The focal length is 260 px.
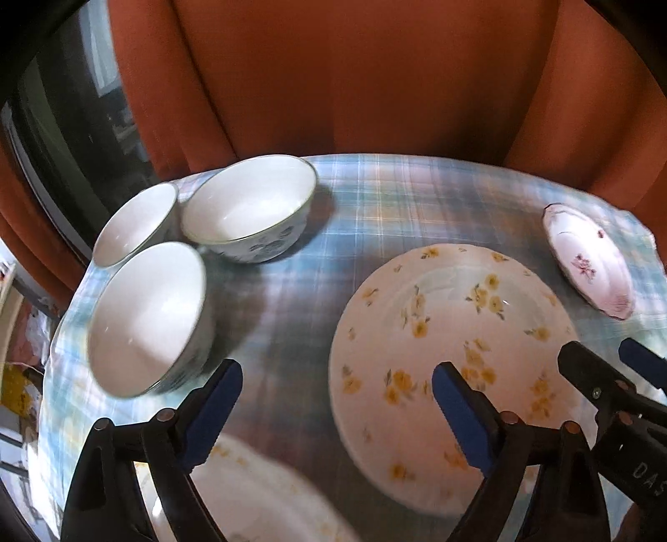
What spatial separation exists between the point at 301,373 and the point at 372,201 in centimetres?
20.4

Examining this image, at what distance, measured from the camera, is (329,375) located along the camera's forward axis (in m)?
0.150

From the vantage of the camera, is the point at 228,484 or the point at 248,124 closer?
the point at 228,484

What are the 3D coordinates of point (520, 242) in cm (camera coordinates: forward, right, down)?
(23.9, 21.4, -5.7)

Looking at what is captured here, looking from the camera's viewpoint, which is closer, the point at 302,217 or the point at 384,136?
the point at 302,217

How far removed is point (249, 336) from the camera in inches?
7.94

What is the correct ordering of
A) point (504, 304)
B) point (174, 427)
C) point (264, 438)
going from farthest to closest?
1. point (504, 304)
2. point (264, 438)
3. point (174, 427)

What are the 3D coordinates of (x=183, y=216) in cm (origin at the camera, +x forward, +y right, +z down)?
(19.2, -13.5, -6.7)

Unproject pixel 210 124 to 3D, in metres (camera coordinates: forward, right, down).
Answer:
(0.282, -0.183, -0.243)

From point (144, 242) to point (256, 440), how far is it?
0.624 feet

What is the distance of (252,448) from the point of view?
0.503ft

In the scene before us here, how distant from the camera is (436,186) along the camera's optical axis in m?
0.294

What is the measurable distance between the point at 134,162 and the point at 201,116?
145.9cm

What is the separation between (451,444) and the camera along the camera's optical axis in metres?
0.138

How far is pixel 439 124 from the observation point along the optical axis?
0.925ft

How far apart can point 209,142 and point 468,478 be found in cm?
48.2

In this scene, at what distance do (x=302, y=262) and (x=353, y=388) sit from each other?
13.4 centimetres

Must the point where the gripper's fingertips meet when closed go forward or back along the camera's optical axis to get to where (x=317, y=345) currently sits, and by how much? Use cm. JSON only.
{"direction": "forward", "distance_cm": 6.5}

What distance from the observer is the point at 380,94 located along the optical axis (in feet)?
0.842

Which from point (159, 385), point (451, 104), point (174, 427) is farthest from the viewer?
point (451, 104)

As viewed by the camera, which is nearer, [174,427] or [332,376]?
[174,427]

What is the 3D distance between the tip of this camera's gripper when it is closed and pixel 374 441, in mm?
55

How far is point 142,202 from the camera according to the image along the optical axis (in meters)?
0.235

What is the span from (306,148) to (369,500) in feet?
1.380

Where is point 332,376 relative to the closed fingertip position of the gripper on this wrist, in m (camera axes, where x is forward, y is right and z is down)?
(0.019, -0.002, 0.017)

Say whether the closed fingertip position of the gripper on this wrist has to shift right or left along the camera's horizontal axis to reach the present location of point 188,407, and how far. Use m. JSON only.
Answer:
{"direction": "left", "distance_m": 0.051}

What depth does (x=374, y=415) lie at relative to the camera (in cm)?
13.5
